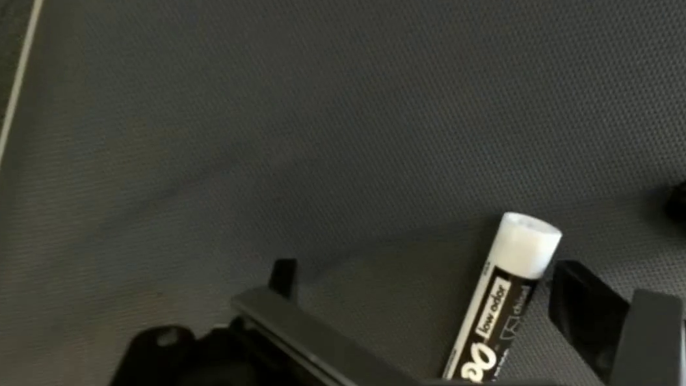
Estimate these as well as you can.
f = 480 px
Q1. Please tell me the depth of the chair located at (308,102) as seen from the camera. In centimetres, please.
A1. Somewhere near 15.6 cm.

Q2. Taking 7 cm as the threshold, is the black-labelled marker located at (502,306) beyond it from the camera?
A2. Yes

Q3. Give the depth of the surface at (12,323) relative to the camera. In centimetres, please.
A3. Maybe 18.3 cm.

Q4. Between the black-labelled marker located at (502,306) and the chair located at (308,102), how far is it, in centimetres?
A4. About 9.5 cm, straight-line.

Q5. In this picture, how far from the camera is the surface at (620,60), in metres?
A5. About 0.150 m.

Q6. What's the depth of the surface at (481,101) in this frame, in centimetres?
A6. Roughly 15.4 cm from the viewpoint.

